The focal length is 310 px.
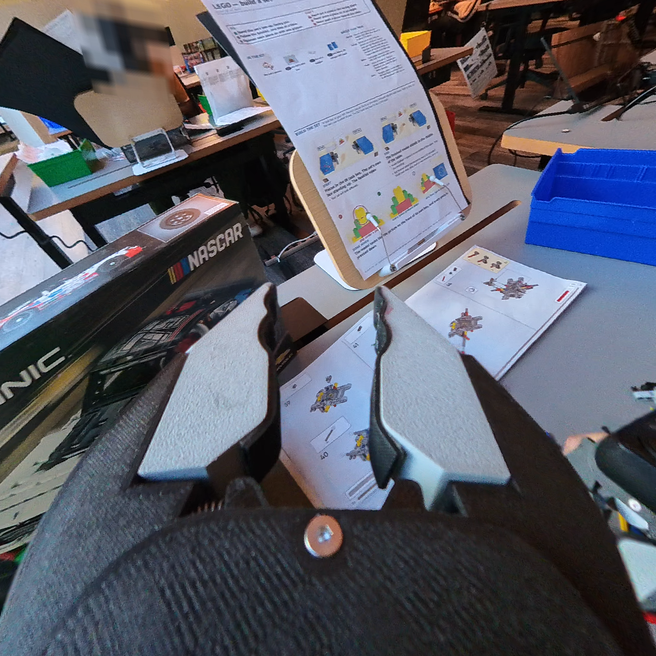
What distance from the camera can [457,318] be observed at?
501 millimetres

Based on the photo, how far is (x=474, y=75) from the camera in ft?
9.190

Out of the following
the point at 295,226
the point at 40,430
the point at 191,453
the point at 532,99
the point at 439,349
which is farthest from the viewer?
the point at 532,99

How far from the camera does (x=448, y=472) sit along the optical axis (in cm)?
6.4

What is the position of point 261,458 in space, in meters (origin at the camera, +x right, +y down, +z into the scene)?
(-0.015, 0.030, 0.074)

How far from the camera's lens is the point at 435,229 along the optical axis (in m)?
0.554

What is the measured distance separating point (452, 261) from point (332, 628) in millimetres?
636

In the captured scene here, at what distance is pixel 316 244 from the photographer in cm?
203.2

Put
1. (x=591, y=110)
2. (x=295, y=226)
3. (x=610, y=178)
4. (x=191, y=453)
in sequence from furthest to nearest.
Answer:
(x=295, y=226) → (x=591, y=110) → (x=610, y=178) → (x=191, y=453)

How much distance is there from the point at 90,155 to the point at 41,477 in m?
1.734

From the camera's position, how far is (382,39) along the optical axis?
19.70 inches

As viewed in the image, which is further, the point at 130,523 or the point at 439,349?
the point at 439,349

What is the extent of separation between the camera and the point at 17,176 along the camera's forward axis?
3784 millimetres

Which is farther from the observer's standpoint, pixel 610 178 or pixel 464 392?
pixel 610 178

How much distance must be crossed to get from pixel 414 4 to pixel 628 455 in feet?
16.651

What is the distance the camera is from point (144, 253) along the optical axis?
0.924 ft

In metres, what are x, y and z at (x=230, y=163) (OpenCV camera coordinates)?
(-0.470, -0.797, 1.481)

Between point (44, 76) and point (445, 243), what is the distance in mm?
1329

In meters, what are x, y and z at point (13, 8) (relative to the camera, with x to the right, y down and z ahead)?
(-4.017, -4.086, 3.837)

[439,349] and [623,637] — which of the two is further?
[439,349]

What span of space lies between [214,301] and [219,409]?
300 mm

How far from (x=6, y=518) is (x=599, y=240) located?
2.711ft

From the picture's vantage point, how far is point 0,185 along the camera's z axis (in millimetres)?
1155
